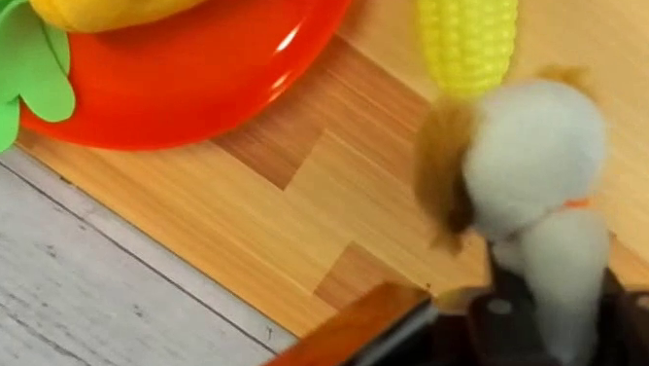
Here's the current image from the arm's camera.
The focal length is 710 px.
Between the spot at pixel x=570, y=271 and the spot at pixel x=145, y=35, how much farther out is the latter? (Unit: centimeters) Just the number.
=> 13
In the actual world, the spot at pixel x=26, y=15 is how far from the spot at pixel x=18, y=75? (Unit: centimeters) Just the number.
=> 2
depth of the spot at pixel x=26, y=15
(Unit: centimeters) Just the number.
=> 26
What's the range from the camera to the spot at pixel x=426, y=18? (Unit: centimeters) Just the number.
=> 22
Along the viewing direction, how far away is the spot at pixel x=184, y=151? (Unit: centimeters) Just the number.
=> 28
How far is the spot at pixel x=18, y=149 from where the picture was taken? (Unit: centimeters) Just the number.
=> 30
Depth reading at the spot at pixel x=18, y=75? (Unit: centimeters) Just the number.
=> 26
Measure how far the spot at pixel x=145, y=35 and the spot at pixel x=184, y=151 are from each other. (Unit: centimeters) Just the number.
=> 4
